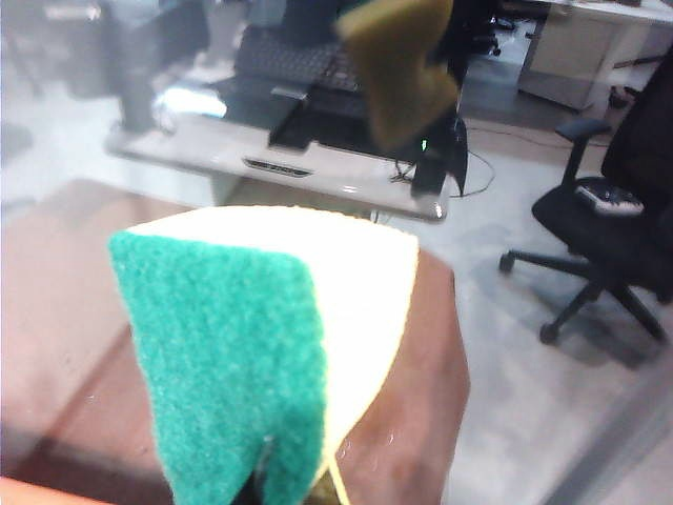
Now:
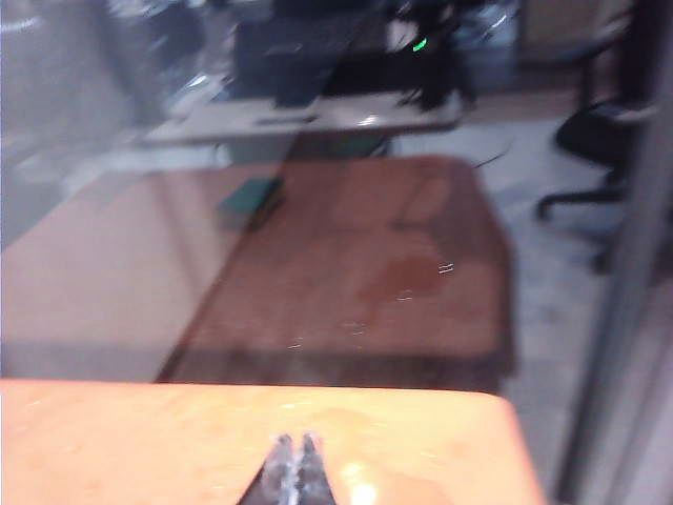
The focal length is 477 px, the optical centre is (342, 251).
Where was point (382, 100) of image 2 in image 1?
[375, 166]
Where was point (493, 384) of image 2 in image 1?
out of view
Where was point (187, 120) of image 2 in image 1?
[175, 137]
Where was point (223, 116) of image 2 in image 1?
[214, 141]
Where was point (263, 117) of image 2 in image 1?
[254, 155]
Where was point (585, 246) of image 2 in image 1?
[538, 309]
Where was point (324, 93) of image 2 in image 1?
[320, 140]
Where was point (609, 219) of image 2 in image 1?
[565, 285]
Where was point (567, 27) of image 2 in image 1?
[573, 69]
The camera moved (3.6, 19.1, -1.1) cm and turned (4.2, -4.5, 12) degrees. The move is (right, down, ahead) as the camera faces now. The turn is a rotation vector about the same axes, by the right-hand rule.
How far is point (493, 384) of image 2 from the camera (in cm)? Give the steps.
Match in image 1: out of view, so can't triangulate
Depth ≈ 44.6 cm
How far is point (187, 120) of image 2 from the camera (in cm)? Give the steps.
Match in image 1: (175, 137)
Lens distortion: small
Corrected for the turn = (175, 137) rotated by (-4.2, 4.5, -12) degrees = (202, 207)
Shift in y = 207 - 120 = 87 px
Pixels from centre = 207 - 251 = -44 px
Depth = (focal length * move down - pixels from centre * move ahead) / shift = (477 * 19.1 - (-44) * (-1.1)) / 87 = (9110.7 - 48.4) / 87 = 9062.3 / 87 = 104.2 cm
